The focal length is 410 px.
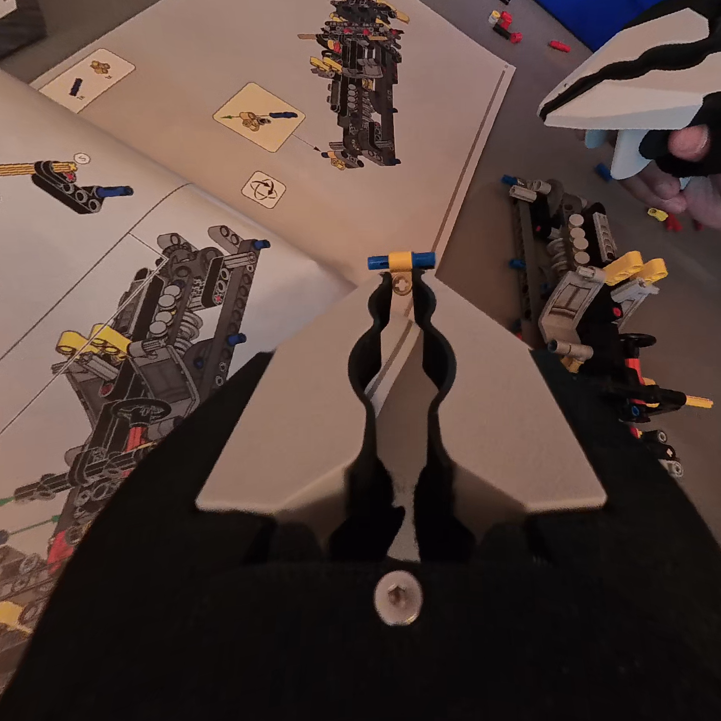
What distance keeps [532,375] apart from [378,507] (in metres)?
0.110

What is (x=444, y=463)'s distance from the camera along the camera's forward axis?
7.3cm

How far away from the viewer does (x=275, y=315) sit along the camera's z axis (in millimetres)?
166

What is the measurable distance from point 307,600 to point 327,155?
0.210 m

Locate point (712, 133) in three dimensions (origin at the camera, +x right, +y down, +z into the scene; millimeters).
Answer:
(167, -107, 164)

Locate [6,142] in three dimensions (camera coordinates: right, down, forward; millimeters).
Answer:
(-114, -73, 142)

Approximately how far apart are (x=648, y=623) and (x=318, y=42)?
0.299 meters

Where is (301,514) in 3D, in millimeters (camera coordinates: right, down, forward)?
(-8, 23, 69)

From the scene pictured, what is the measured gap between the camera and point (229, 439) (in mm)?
80

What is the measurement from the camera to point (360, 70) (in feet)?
0.789

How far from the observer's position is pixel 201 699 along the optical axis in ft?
0.160

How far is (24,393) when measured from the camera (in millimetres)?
144

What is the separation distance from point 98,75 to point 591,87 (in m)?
0.222

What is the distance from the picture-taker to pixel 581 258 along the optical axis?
0.204 meters

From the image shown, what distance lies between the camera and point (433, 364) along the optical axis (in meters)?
0.108

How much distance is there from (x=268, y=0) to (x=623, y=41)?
0.203m

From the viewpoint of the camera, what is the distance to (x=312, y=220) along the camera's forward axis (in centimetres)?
19.8
